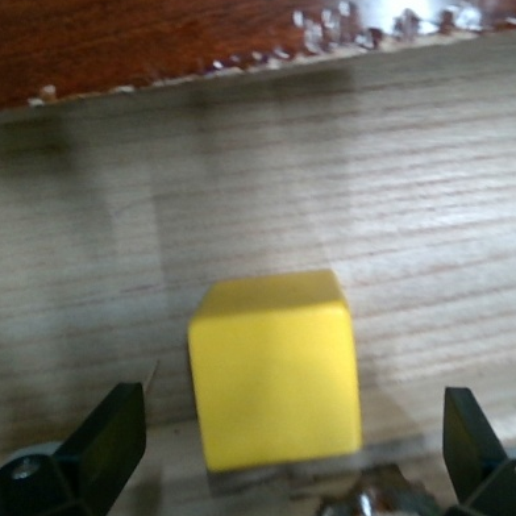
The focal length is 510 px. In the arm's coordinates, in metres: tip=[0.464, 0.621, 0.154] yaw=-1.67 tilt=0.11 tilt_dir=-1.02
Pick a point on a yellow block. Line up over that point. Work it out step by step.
Yellow block: pixel (275, 367)
Going straight down, the gripper lands at: (298, 399)
Gap right in the picture: about -0.008 m
Gap up in the picture: about 0.015 m
Picture right, in the arm's axes = (cos(yaw), sin(yaw)) = (cos(-1.67), sin(-1.67)) = (-0.099, -0.995)
Picture up, in the arm's axes = (-sin(yaw), cos(yaw)) = (0.995, -0.099)
Move = gap right * picture right + gap up * picture up = -0.008 * (-0.099, -0.995) + 0.015 * (0.995, -0.099) = (0.016, 0.006) m
New position = tip + move = (0.464, 0.621) + (0.016, 0.006) = (0.480, 0.627) m
Distance to move = sqrt(0.016^2 + 0.006^2) = 0.017 m
Lined up to begin with (within 0.02 m)? 0.017 < 0.02, so yes
